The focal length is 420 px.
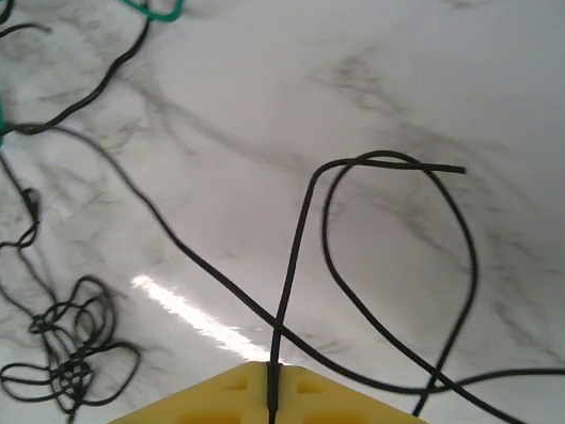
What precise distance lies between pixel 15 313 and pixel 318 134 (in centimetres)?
16.0

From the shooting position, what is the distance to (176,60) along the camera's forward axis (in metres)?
0.167

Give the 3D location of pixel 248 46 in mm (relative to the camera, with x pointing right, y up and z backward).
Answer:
(-13, 62, -160)

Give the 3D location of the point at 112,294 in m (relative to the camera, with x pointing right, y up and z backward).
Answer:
(-0.072, -0.035, -0.176)

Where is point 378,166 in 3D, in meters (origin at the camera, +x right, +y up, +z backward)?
(0.033, 0.016, -0.148)

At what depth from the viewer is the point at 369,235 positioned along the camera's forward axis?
0.490ft

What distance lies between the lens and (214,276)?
0.538ft

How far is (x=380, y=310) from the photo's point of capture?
148mm

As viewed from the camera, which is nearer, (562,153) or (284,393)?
(284,393)

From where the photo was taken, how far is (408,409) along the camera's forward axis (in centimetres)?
14.6

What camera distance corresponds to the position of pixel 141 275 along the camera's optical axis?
0.172 metres

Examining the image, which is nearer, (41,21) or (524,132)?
(524,132)

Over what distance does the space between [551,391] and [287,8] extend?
0.520 ft

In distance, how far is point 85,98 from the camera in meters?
0.176

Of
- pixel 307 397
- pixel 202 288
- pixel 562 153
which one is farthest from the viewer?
pixel 202 288

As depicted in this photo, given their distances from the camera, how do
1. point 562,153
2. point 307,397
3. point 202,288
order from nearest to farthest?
1. point 307,397
2. point 562,153
3. point 202,288

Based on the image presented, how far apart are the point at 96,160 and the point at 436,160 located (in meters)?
0.135

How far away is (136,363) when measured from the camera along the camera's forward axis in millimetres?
173

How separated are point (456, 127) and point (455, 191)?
0.84 inches

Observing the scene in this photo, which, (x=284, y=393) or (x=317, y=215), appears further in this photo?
(x=317, y=215)

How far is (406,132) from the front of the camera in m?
0.146

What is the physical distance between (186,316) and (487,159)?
0.124 metres
